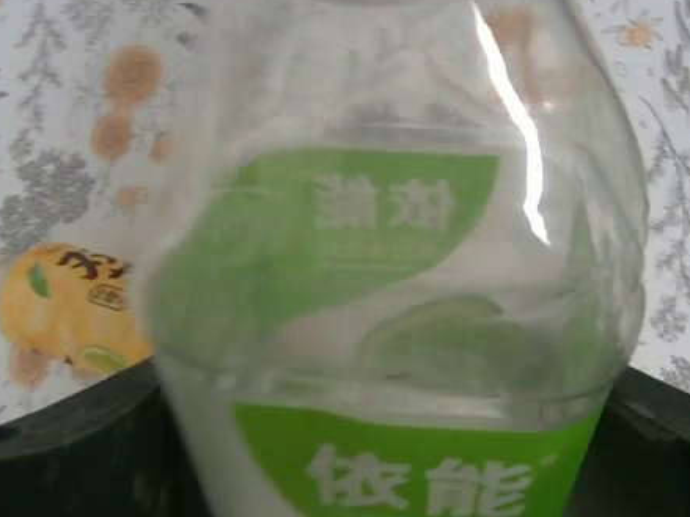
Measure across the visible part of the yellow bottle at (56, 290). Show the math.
Actual span ≈ 7.0 cm
Edge pixels: (44, 244), (77, 370)
Span in the image = √((77 - 44)² + (370 - 244)²) = 130 px
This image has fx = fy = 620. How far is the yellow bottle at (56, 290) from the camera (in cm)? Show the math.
Distance from the camera = focal length × actual span / span in the image = 620 × 7.0 / 130 = 33.4 cm
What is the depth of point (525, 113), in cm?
33.6
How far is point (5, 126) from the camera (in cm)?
40.3
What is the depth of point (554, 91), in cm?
34.0
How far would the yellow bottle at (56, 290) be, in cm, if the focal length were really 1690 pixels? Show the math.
Distance from the camera = focal length × actual span / span in the image = 1690 × 7.0 / 130 = 91.0 cm
